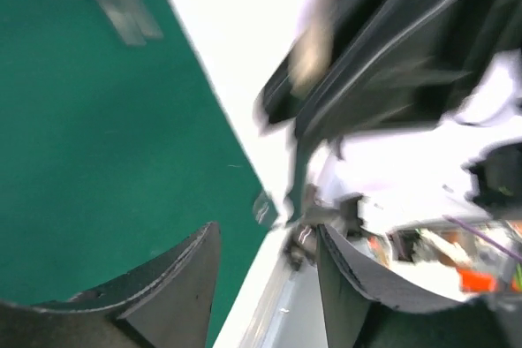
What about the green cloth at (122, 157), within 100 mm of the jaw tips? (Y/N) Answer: N
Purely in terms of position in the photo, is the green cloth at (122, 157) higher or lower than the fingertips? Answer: higher
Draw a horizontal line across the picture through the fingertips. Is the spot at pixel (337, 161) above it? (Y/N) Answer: Y
